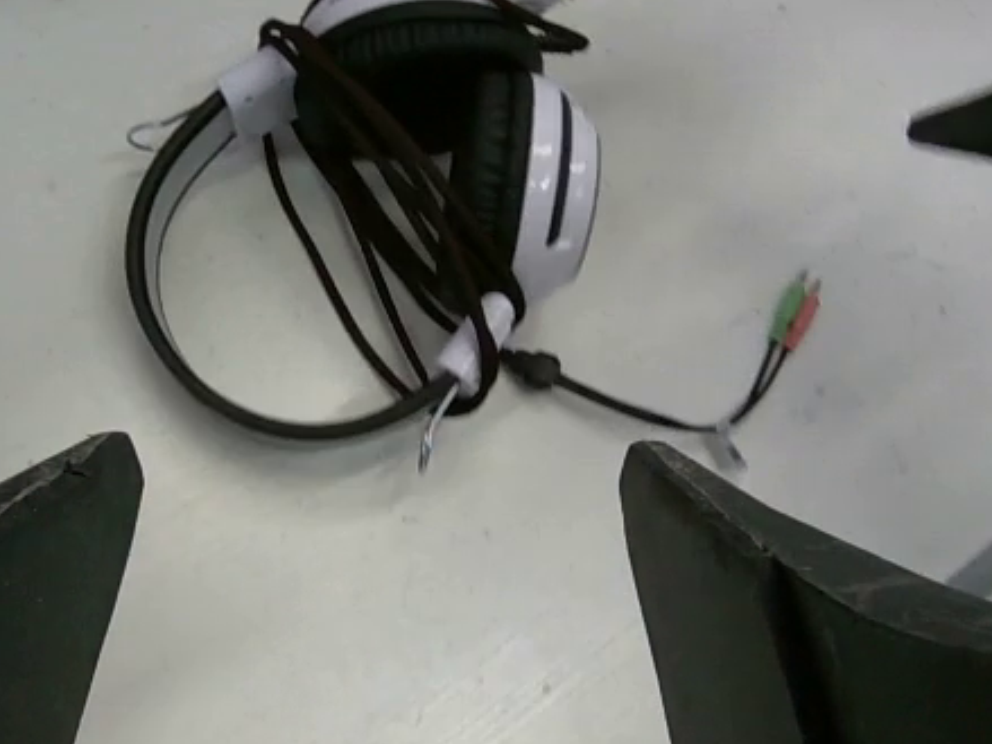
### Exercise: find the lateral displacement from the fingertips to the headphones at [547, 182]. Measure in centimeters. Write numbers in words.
Five centimetres to the right

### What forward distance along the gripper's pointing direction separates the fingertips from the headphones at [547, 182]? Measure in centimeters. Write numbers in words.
Seventeen centimetres

